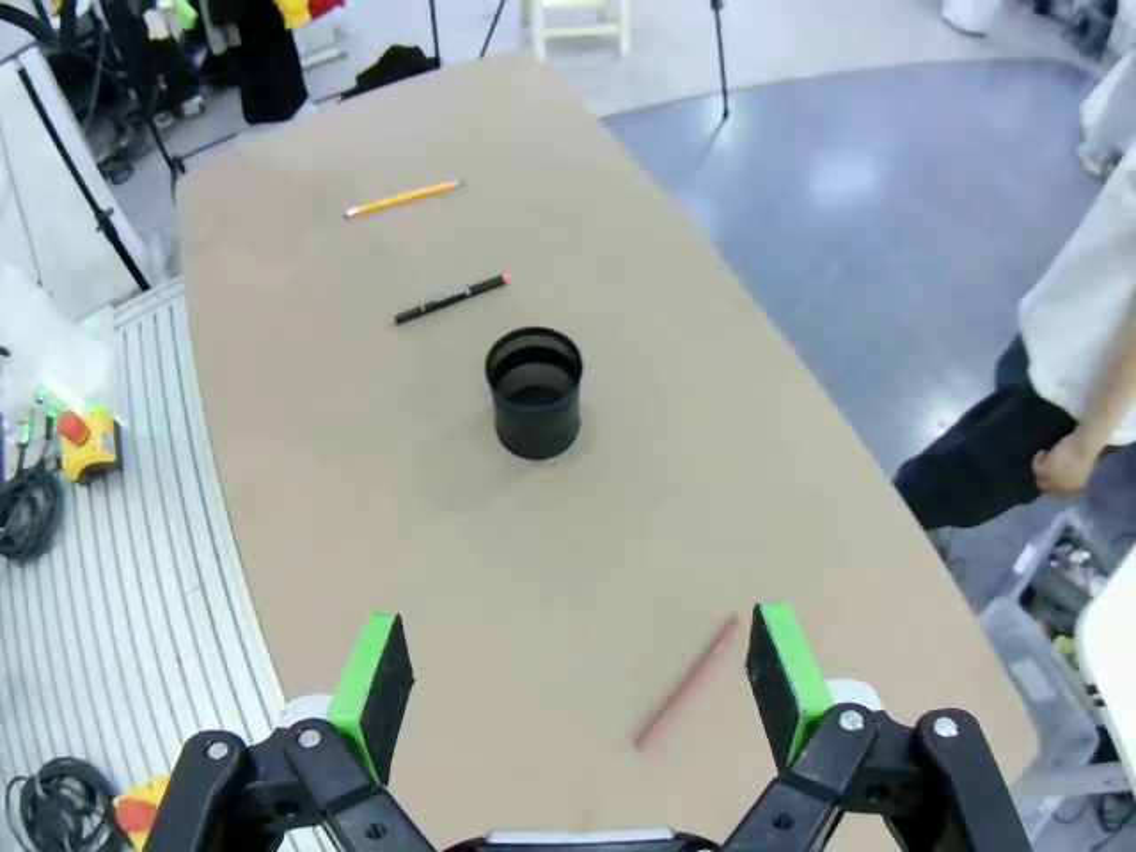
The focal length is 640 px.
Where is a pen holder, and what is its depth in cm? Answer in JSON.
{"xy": [535, 368], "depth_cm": 58.6}
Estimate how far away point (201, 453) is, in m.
0.749
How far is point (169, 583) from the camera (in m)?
0.673
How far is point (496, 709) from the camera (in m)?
0.504
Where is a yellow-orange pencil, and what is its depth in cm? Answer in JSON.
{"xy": [451, 185], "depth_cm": 77.0}
